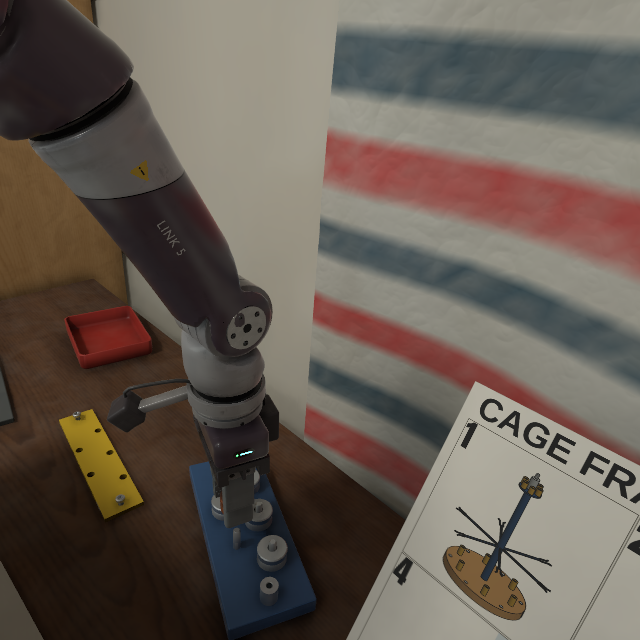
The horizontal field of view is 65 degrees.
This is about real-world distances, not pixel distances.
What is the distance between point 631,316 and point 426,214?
0.681ft

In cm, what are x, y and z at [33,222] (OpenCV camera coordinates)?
(-59.0, -20.1, 102.7)

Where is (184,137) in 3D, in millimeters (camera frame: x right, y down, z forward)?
(-239, -321, 878)

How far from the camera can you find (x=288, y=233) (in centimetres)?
75.6

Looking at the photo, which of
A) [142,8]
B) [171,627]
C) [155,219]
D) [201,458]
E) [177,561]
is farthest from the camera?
[142,8]

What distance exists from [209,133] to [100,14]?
0.391 metres

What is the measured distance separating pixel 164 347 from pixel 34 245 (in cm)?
39.6

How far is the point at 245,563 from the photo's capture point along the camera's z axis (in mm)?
527

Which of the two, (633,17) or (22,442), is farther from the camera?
(22,442)

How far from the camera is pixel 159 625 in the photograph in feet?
1.596

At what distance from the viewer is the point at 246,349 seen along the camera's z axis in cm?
40.3

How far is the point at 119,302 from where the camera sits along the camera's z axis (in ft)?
3.465

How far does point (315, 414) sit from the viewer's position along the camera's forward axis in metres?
0.724

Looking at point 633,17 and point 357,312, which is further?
point 357,312

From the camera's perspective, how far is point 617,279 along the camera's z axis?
1.307 feet

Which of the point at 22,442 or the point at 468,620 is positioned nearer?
the point at 468,620

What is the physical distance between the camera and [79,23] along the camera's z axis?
244mm

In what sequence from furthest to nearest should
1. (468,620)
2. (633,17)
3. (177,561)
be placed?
(177,561)
(468,620)
(633,17)

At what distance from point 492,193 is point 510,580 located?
1.075ft

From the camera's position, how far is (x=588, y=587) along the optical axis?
0.354m

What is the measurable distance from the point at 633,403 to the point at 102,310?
2.878ft

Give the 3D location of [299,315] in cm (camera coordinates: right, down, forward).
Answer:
(-3.3, -0.7, 79.6)

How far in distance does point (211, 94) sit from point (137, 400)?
55.4cm
